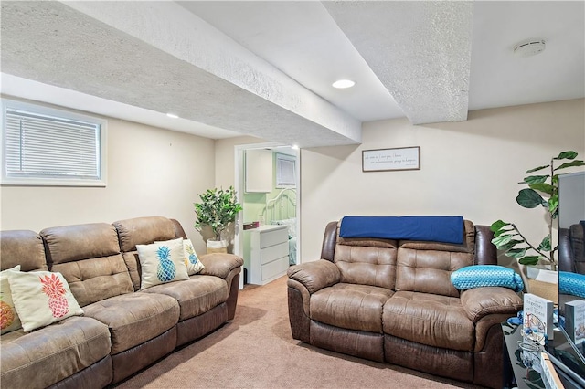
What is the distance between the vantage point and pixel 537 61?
2.03 metres

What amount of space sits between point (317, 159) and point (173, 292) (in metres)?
2.27

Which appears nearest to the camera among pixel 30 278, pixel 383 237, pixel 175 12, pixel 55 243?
pixel 175 12

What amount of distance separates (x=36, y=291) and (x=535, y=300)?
312 cm

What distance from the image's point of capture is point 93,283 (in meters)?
2.77

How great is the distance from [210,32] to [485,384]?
2.78 m

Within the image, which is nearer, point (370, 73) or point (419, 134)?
point (370, 73)

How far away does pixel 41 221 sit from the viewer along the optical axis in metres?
2.93

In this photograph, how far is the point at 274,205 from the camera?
5.89 meters

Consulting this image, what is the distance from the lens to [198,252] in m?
4.65

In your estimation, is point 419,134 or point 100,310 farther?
point 419,134

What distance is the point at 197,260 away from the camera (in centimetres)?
345

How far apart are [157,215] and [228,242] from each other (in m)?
1.15

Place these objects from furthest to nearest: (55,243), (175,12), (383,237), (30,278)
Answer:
(383,237)
(55,243)
(30,278)
(175,12)

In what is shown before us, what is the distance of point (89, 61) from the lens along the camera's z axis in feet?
4.88

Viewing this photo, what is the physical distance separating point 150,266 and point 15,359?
1.41 meters

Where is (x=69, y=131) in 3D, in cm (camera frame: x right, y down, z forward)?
(-221, -62, 317)

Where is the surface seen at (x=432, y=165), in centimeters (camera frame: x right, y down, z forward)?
(149, -31, 340)

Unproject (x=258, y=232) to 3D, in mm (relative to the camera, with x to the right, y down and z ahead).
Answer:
(-508, 562, 4746)

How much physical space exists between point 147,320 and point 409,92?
8.43 ft

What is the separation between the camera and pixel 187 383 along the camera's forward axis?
229cm

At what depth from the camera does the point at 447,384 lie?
88.3 inches

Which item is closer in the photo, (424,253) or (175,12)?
(175,12)
